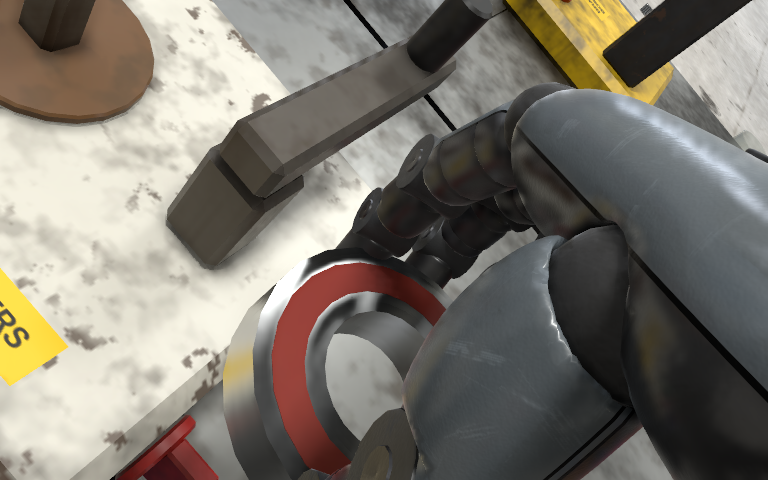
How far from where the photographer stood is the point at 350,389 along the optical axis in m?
0.436

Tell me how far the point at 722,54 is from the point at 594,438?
5.283m

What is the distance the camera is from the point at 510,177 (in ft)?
0.475

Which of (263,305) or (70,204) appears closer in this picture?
(263,305)

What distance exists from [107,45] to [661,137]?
0.307 meters

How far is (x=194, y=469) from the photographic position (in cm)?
29.0

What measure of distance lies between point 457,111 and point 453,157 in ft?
1.727

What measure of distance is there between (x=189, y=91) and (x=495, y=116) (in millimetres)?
253

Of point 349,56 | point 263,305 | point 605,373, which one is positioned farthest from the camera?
point 349,56

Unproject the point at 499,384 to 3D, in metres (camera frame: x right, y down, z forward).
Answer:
(0.015, 0.019, 0.087)

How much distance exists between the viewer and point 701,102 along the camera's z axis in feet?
3.680

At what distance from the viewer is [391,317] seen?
19.0 centimetres

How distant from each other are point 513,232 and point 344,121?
0.373 metres

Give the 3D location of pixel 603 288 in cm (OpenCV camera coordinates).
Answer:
(2.7, 0.6, 8.2)

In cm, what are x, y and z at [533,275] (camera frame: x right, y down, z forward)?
(2.0, 0.5, 8.8)

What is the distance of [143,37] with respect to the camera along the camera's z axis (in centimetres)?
34.5

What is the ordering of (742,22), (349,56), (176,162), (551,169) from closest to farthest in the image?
(551,169)
(176,162)
(349,56)
(742,22)

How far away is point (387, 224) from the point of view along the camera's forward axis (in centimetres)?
18.6

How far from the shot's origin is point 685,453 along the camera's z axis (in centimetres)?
6.7

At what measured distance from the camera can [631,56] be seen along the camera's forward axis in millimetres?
804

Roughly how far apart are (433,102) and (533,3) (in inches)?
10.39

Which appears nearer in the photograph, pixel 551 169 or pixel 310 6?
pixel 551 169

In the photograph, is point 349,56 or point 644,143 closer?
point 644,143
